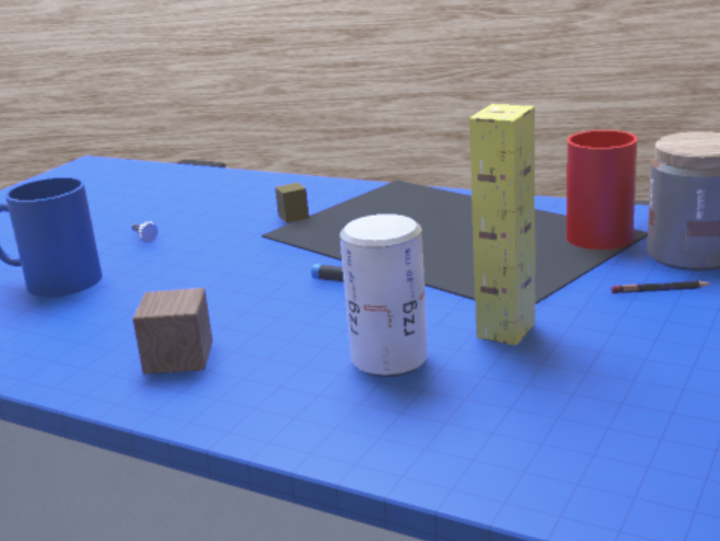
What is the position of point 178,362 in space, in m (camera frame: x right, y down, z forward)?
(-0.157, 0.080, 0.827)

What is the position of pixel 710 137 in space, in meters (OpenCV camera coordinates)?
(0.341, -0.129, 0.947)

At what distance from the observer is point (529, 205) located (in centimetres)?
81.0

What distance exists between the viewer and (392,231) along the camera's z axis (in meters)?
0.764

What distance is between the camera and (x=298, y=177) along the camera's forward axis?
52.56 inches

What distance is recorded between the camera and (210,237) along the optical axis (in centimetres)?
113.9

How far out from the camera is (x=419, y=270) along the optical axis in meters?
0.773

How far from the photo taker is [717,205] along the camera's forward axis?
912 mm

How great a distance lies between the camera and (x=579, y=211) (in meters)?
1.002

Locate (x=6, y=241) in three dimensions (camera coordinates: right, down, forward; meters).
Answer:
(-0.438, -0.035, 1.180)

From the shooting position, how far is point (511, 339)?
2.724 ft

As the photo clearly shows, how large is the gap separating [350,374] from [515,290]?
156 millimetres

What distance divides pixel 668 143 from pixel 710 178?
0.194 feet

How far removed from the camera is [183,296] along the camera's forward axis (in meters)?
0.845

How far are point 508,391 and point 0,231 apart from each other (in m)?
0.750
